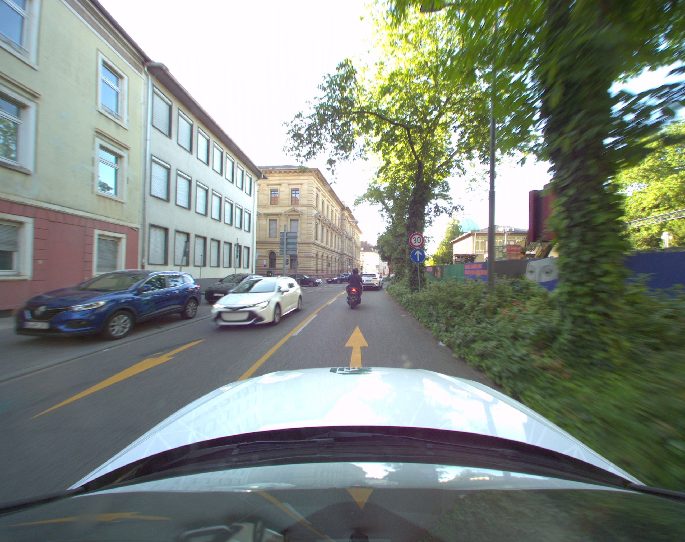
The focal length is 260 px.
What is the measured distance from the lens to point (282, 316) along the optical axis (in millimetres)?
8252

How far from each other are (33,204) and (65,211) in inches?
36.6

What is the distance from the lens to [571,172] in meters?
2.98

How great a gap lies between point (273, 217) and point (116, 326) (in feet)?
112

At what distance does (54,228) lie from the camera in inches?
341

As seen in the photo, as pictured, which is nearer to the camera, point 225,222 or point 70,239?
point 70,239

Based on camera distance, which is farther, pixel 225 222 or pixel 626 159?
pixel 225 222

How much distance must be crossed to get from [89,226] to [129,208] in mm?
2125

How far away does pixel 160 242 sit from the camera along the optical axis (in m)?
13.9

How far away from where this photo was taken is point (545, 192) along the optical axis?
10.9ft

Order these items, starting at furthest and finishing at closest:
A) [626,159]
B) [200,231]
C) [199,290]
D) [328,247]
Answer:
[328,247], [200,231], [199,290], [626,159]

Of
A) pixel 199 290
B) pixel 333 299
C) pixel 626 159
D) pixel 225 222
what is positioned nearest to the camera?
pixel 626 159

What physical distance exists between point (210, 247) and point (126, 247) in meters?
6.71

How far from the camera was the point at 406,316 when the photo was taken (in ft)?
28.2

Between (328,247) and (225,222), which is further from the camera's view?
(328,247)

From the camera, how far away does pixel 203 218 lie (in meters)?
17.3

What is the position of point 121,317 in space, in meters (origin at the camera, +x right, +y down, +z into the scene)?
(-5.49, 1.15, 6.23)

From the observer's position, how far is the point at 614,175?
9.62 ft

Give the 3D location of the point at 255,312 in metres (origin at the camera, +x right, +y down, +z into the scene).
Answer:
(-2.62, 1.21, 7.30)

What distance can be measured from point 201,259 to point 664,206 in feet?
157

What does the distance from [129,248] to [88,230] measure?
1.91 m

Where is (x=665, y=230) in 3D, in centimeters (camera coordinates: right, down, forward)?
(3448, -413, 2773)

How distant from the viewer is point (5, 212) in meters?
7.37
